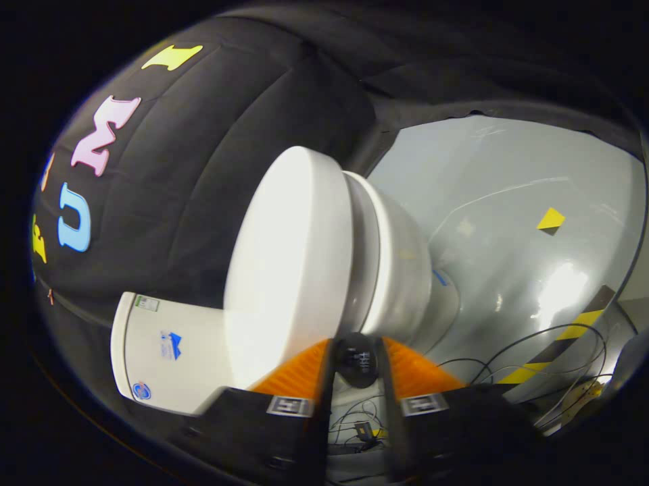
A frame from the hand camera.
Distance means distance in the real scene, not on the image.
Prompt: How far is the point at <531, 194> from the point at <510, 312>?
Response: ~11.5 inches

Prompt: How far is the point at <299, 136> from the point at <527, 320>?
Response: ~36.0 inches

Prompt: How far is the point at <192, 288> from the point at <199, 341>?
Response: ~20.8 inches

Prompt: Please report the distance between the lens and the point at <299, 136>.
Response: ~29.1 inches

